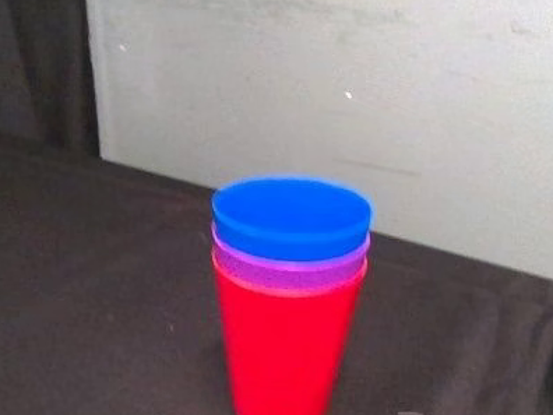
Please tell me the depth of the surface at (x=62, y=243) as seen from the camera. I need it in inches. 15.9 inches.
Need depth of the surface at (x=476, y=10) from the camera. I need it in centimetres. 63.4 centimetres.
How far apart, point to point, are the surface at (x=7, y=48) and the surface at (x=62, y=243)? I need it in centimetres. 58.7 centimetres.
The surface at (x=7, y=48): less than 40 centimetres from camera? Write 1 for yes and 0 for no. 0
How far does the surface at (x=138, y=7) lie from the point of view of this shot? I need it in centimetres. 86.3 centimetres.
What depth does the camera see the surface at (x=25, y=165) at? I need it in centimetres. 56.4 centimetres.
